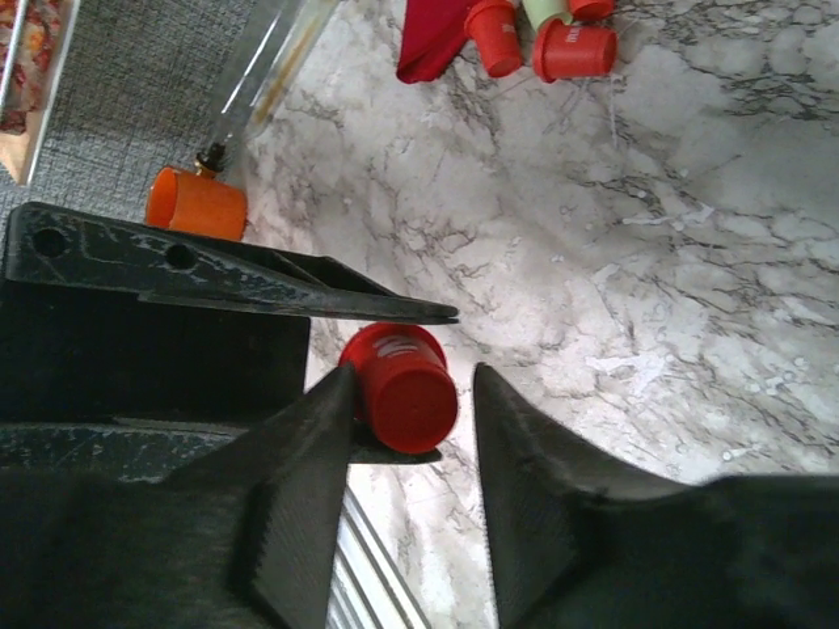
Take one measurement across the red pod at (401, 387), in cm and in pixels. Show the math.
Physical size ≈ 2.4 cm
Opposite edges: (362, 401), (446, 371)
Size in pixels = sqrt((446 - 362)^2 + (401 - 371)^2) = 89 px
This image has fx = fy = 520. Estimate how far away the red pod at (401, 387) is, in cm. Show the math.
Depth = focal length * physical size / size in pixels = 520 * 2.4 / 89 = 14.0 cm
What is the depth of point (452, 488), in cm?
35.8
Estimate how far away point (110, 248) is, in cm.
14.0
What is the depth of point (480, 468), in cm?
12.5
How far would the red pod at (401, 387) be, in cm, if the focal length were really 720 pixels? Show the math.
Depth = focal length * physical size / size in pixels = 720 * 2.4 / 89 = 19.4 cm
